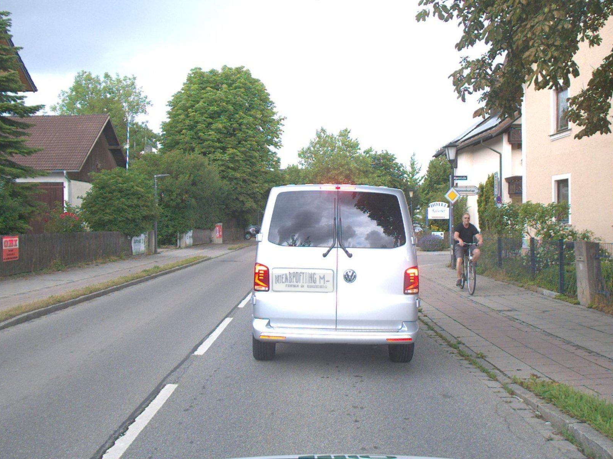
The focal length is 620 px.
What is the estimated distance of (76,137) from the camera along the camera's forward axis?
42722 mm

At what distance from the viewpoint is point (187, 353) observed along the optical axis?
24.4 ft

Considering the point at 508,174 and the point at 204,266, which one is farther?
the point at 508,174

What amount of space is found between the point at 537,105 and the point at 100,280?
1515cm

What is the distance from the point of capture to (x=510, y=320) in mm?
9976

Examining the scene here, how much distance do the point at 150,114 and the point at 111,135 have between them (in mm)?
4086

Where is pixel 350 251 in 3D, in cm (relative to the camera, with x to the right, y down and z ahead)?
(46, 22, 637)

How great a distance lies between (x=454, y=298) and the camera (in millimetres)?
13168

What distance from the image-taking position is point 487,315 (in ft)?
34.8

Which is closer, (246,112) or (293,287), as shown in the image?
(293,287)

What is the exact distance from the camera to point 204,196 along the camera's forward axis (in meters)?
38.6

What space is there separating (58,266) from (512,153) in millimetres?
30233

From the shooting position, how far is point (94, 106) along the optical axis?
4708cm

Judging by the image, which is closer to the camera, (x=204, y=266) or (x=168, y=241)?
(x=204, y=266)

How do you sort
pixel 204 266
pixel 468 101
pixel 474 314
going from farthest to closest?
pixel 204 266
pixel 474 314
pixel 468 101

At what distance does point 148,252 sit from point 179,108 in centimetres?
2453

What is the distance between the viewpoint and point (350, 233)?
21.0ft

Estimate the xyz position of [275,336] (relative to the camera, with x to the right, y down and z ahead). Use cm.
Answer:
(-32, 105, 635)

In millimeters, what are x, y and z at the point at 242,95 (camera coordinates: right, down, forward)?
(-5405, -10814, 52490)

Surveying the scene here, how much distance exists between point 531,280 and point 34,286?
11596 mm

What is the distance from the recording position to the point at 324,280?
251 inches

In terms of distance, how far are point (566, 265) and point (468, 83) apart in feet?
20.3

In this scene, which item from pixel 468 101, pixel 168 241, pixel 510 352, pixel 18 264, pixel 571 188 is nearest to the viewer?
pixel 510 352
